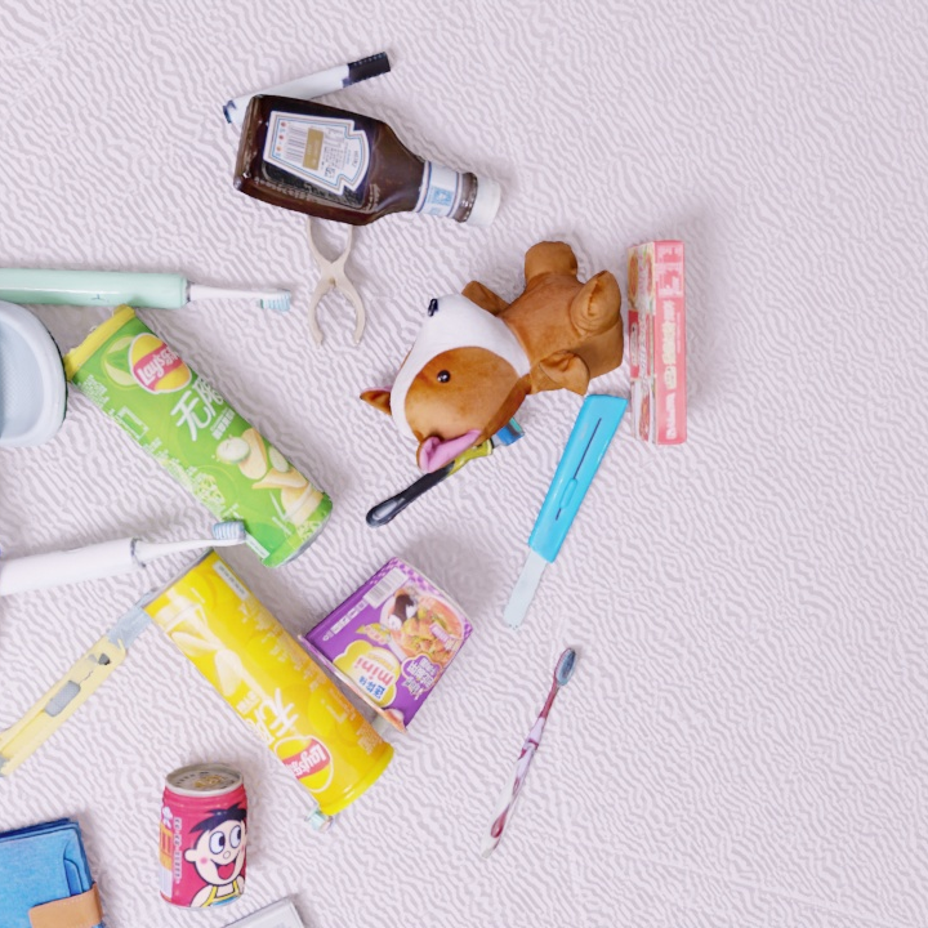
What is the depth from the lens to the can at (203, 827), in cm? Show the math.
Opposite edges: (203, 763), (203, 907)
Actual size across the line of sight ≈ 11.1 cm
Apparent size = 907 - 763 = 144 px
Focal length ≈ 1180 px
Depth = focal length × actual size / apparent size = 1180 × 11.1 / 144 = 91.0 cm
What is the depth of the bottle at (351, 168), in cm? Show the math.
Opposite edges: (240, 138), (499, 205)
Actual size across the line of sight ≈ 19.8 cm
Apparent size = √((499 - 240)² + (205 - 138)²) = 268 px
Depth = focal length × actual size / apparent size = 1180 × 19.8 / 268 = 87.2 cm
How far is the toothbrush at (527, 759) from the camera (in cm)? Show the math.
Opposite edges: (573, 648), (483, 854)
Actual size across the line of sight ≈ 18.4 cm
Apparent size = √((573 - 483)² + (854 - 648)²) = 225 px
Depth = focal length × actual size / apparent size = 1180 × 18.4 / 225 = 96.5 cm
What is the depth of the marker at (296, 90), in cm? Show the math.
Opposite edges: (223, 115), (389, 60)
Actual size across the line of sight ≈ 13.0 cm
Apparent size = √((389 - 223)² + (115 - 60)²) = 175 px
Depth = focal length × actual size / apparent size = 1180 × 13.0 / 175 = 87.7 cm
